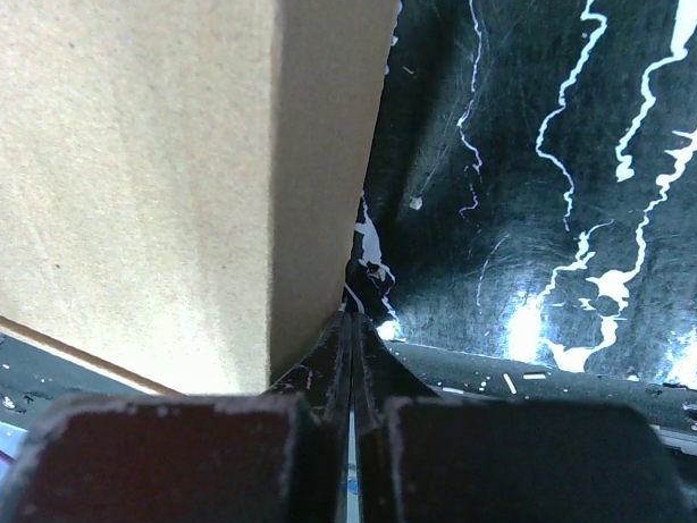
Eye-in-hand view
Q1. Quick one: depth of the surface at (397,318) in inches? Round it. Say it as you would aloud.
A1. Six inches

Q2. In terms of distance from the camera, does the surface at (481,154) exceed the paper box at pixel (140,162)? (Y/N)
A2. Y

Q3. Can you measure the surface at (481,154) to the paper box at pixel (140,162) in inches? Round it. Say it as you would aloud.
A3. Three inches

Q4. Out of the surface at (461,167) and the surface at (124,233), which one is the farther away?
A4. The surface at (461,167)

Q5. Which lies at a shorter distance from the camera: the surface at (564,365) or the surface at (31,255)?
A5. The surface at (31,255)

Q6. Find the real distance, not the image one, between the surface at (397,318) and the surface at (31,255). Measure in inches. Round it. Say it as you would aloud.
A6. Four inches

